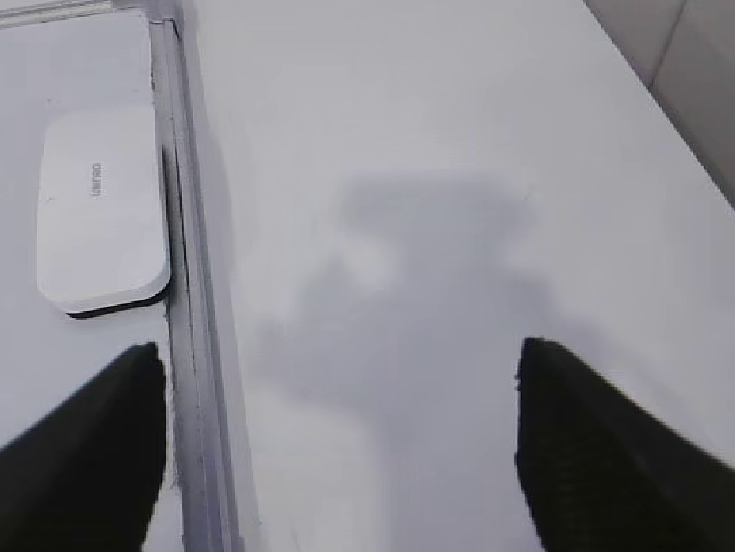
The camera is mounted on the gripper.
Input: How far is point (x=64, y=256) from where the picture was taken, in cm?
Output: Around 32.8 cm.
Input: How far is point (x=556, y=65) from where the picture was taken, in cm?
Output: Around 45.0 cm.
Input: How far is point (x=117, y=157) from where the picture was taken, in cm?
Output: Around 36.1 cm.
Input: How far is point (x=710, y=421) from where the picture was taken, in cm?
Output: Around 31.6 cm.
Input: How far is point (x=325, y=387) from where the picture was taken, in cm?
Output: Around 32.6 cm.
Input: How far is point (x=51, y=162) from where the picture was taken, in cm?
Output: Around 36.0 cm.
